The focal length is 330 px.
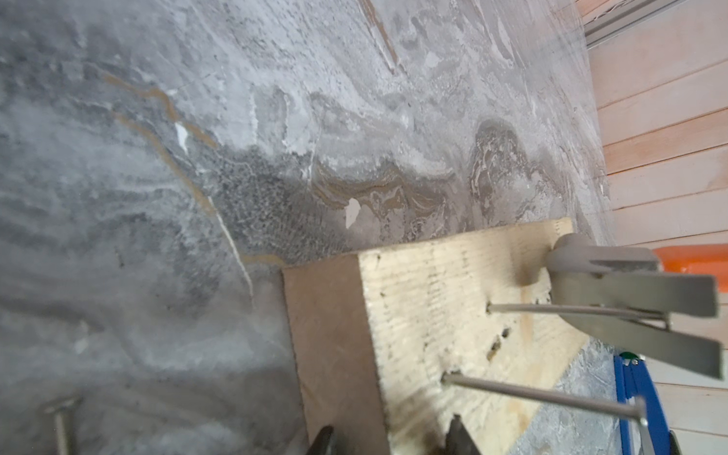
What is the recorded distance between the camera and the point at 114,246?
8.2cm

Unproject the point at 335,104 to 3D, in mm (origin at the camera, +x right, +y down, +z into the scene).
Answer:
(-11, -46, 137)

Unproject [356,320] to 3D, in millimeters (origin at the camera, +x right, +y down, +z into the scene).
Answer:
(-2, 22, 82)

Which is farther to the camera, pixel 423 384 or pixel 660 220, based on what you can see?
pixel 660 220

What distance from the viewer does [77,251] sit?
0.08 metres

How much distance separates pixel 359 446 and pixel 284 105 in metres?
0.10

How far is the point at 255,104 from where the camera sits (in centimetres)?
11.3

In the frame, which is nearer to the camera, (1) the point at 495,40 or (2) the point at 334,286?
(2) the point at 334,286

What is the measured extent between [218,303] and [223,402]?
0.03 meters

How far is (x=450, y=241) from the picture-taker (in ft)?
0.35

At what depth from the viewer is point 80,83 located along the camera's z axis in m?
0.08

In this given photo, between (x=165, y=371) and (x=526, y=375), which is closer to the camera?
(x=165, y=371)

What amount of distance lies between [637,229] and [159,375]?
737mm

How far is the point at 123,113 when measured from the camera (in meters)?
0.09

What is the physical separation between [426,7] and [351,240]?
151 mm

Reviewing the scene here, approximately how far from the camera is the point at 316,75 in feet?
0.44

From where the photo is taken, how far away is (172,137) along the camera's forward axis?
0.311 ft
